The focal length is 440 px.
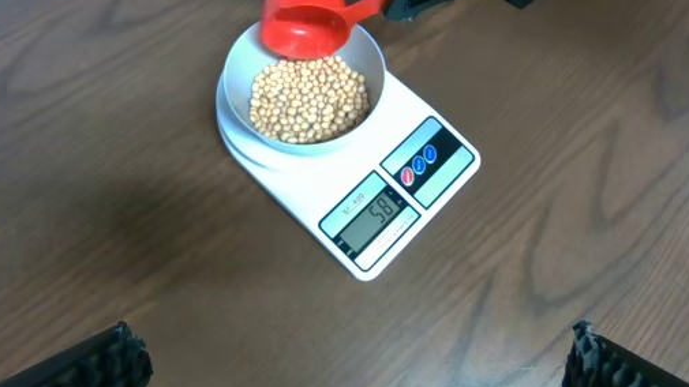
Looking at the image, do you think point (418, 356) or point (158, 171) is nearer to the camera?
point (418, 356)

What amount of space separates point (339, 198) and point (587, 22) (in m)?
0.33

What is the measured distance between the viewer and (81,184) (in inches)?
15.20

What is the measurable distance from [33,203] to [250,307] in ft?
0.68

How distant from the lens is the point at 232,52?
34.0 cm

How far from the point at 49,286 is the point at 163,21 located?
267mm

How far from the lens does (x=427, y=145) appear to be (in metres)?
0.38

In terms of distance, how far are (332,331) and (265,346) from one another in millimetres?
53

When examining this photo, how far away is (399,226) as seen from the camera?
0.36m

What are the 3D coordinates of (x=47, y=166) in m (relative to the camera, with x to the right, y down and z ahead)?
(-0.258, -0.023, 0.392)

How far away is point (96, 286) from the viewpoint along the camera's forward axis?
35.6 cm

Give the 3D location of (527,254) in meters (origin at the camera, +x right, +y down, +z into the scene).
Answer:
(0.155, 0.052, 0.368)

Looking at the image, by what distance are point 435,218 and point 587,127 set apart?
176mm

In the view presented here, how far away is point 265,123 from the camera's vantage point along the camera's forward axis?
1.149 ft

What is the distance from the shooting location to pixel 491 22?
1.481ft

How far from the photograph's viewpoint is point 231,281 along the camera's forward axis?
1.177 ft

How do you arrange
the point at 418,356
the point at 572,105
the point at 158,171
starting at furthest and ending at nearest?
the point at 572,105
the point at 158,171
the point at 418,356

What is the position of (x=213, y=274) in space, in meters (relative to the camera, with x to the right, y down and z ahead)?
(-0.105, 0.066, 0.360)

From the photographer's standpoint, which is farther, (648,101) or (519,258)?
(648,101)

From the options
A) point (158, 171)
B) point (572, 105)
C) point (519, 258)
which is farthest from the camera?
point (572, 105)

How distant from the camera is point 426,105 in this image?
39.2 cm

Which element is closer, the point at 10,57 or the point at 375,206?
the point at 375,206

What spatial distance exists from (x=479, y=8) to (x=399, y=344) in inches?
13.57
